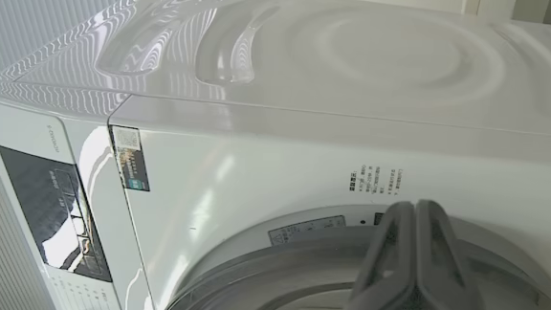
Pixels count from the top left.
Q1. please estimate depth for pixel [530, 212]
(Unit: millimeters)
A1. 403 mm.

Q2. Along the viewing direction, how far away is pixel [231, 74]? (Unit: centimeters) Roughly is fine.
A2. 53 cm.

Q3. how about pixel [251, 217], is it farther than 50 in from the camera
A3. No.

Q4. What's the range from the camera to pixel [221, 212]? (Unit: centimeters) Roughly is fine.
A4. 47 cm.

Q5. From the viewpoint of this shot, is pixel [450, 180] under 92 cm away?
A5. Yes.

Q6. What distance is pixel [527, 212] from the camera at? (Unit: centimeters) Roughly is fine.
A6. 40 cm.

